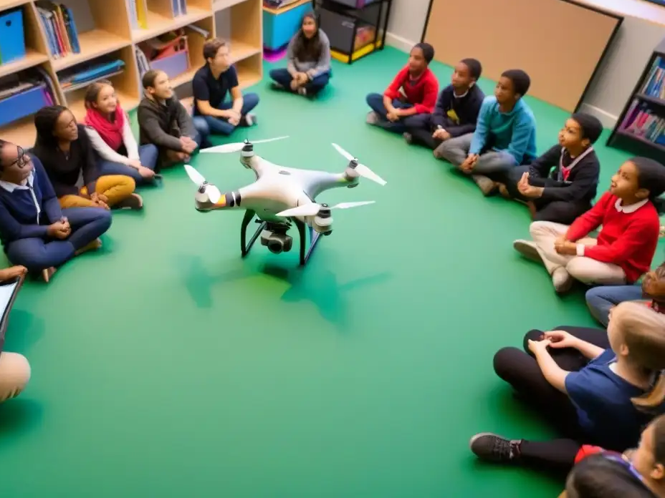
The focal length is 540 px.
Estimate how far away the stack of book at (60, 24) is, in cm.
324.6
